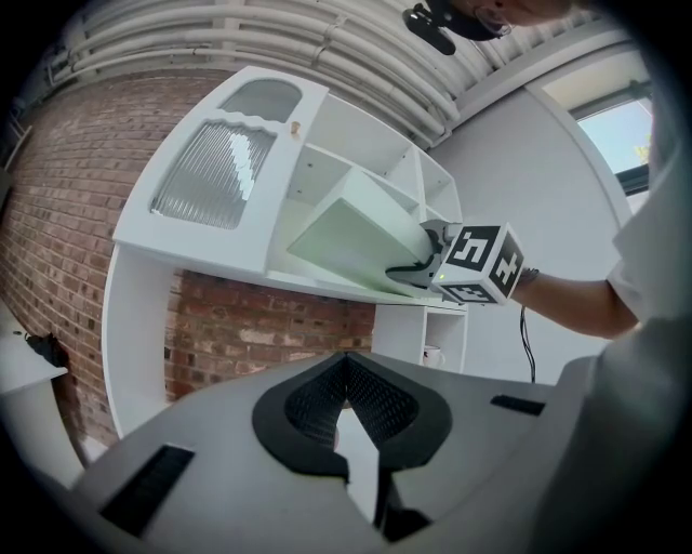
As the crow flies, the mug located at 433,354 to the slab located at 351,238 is 58 centimetres.
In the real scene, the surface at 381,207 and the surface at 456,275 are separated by 12 centimetres, point to point.
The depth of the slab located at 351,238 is 23 centimetres.
